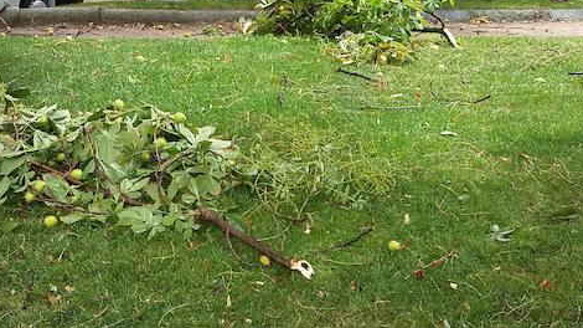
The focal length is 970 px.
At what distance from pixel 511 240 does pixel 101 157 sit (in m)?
1.83

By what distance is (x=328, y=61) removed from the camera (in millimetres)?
7627

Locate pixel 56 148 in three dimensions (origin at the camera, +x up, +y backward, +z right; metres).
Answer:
(0.07, -4.53, -1.12)

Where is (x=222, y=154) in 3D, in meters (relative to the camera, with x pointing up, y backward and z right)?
(0.04, -4.54, -0.32)

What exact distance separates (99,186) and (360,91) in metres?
2.55

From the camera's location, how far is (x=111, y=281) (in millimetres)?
3753

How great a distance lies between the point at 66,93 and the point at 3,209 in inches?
71.5

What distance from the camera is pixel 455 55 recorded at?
8.35 metres

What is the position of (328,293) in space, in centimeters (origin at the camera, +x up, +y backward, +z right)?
(-47, -361, 13)

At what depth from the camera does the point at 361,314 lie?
11.4ft

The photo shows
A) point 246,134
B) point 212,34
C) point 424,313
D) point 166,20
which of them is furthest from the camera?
point 166,20

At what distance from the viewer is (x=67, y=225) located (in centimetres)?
418

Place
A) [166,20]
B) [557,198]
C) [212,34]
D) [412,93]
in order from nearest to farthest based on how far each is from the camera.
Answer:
[557,198] → [412,93] → [212,34] → [166,20]

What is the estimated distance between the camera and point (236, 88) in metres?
6.36

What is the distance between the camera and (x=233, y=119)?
542cm

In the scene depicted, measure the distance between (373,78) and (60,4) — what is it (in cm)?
963

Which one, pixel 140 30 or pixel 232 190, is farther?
pixel 140 30

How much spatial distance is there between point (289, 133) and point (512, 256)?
5.32ft

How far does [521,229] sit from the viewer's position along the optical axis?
406cm

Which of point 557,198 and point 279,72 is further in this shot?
point 279,72

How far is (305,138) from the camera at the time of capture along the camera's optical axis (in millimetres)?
5033

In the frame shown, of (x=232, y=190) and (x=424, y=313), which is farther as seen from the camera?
(x=232, y=190)

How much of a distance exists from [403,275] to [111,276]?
113 centimetres
